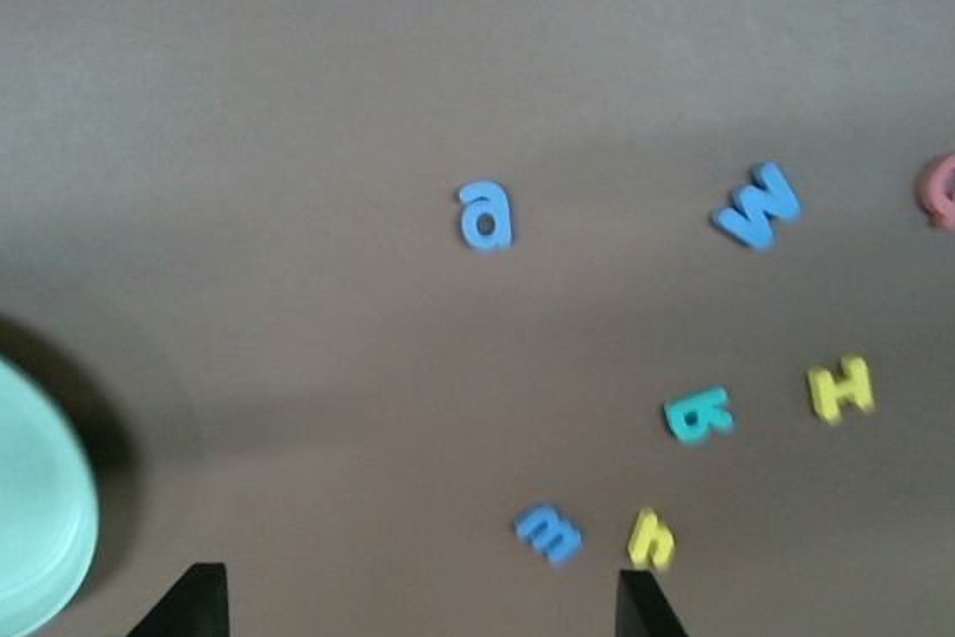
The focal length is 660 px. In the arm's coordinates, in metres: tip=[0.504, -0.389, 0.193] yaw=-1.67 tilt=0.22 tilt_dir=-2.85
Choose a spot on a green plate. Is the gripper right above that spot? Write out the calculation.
Green plate: pixel (0, 499)
Going straight down, the gripper lands at: (412, 359)
Offset right in the picture ≈ -0.226 m
Offset up in the picture ≈ -0.069 m
Picture right, in the arm's axes = (cos(yaw), sin(yaw)) = (cos(-1.67), sin(-1.67)) = (-0.099, -0.995)
Picture up, in the arm's axes = (-sin(yaw), cos(yaw)) = (0.995, -0.099)
Move = offset right × picture right + offset up × picture up = -0.226 × (-0.099, -0.995) + (-0.069) × (0.995, -0.099) = (-0.046, 0.232) m
New position = tip + move = (0.504, -0.389) + (-0.046, 0.232) = (0.458, -0.157) m
Distance to move = √((-0.046)² + 0.232²) = 0.237 m
Lined up (within 0.02 m)? 0.237 ≥ 0.02, so no
